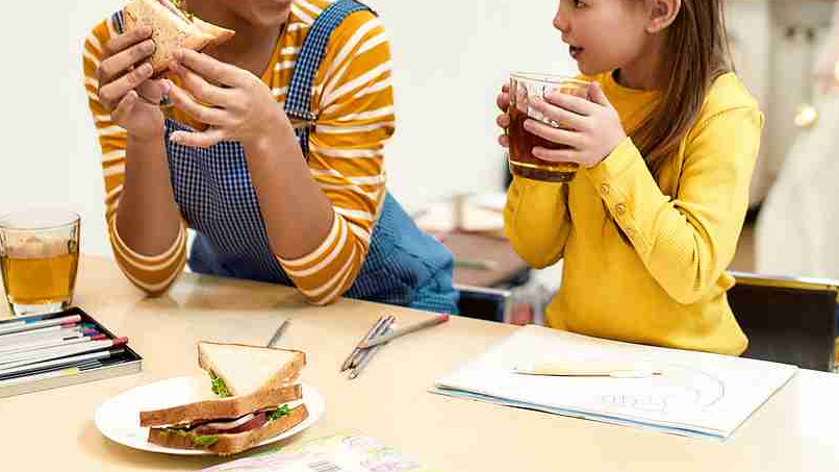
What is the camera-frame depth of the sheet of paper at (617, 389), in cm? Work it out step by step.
Opposite edges: (435, 389), (798, 371)
Real span across the view ≈ 31.1 cm
Span in the image = √((798 − 435)² + (389 − 371)²) = 363 px
Focal length ≈ 1580 px
Distance from the camera = focal length × real span ÷ span in the image = 1580 × 31.1 ÷ 363 = 135.4 cm
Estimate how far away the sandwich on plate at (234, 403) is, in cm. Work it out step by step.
Opposite edges: (140, 411), (307, 411)
Real span across the view ≈ 13.0 cm
Span in the image = 307 − 140 = 167 px
Distance from the camera = focal length × real span ÷ span in the image = 1580 × 13.0 ÷ 167 = 123.0 cm
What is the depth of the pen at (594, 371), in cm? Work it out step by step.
Opposite edges: (514, 369), (658, 372)
Real span across the view ≈ 12.6 cm
Span in the image = √((658 − 514)² + (372 − 369)²) = 144 px
Distance from the camera = focal length × real span ÷ span in the image = 1580 × 12.6 ÷ 144 = 138.2 cm
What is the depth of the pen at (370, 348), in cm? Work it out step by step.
Opposite edges: (394, 315), (345, 376)
Real span across the view ≈ 7.1 cm
Span in the image = √((394 − 345)² + (376 − 315)²) = 78 px
Distance from the camera = focal length × real span ÷ span in the image = 1580 × 7.1 ÷ 78 = 143.8 cm
